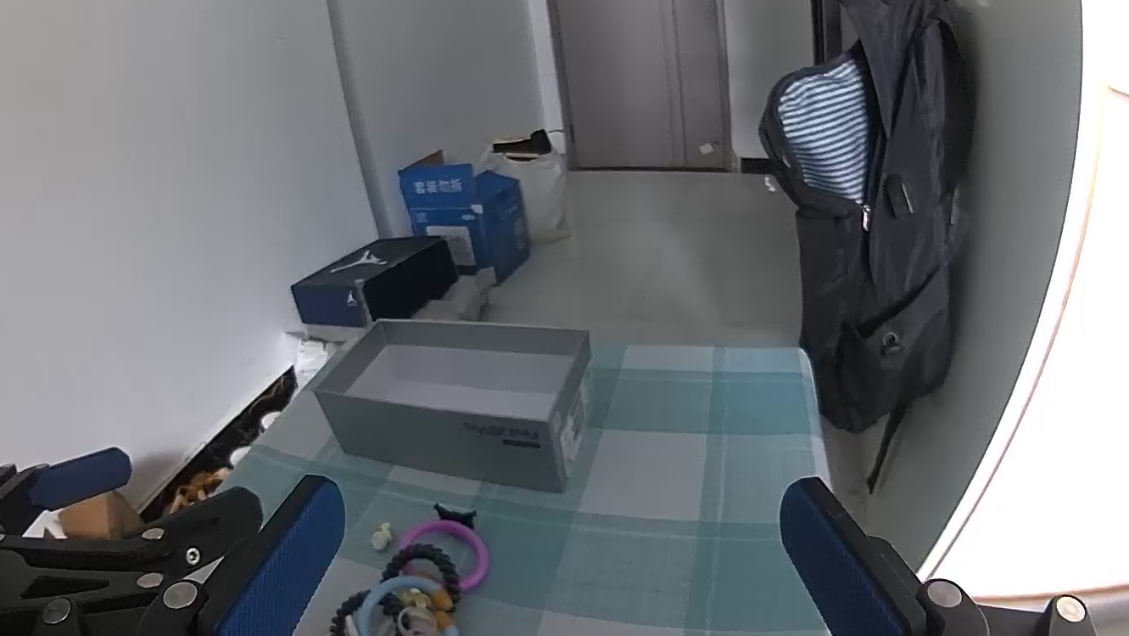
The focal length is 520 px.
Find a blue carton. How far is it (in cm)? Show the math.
Pixel: (455, 204)
Opposite edges: (413, 231), (524, 211)
Size in pixels = sqrt((524 - 413)^2 + (231 - 211)^2) = 113 px
Real size: about 34.9 cm
Depth = focal length * real size / size in pixels = 520 * 34.9 / 113 = 160.6 cm
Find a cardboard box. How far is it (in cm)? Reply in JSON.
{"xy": [393, 277], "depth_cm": 114.0}
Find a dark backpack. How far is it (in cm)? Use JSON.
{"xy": [864, 135], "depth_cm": 42.4}
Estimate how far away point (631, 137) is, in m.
2.487
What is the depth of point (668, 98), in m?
2.316
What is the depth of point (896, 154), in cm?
38.5
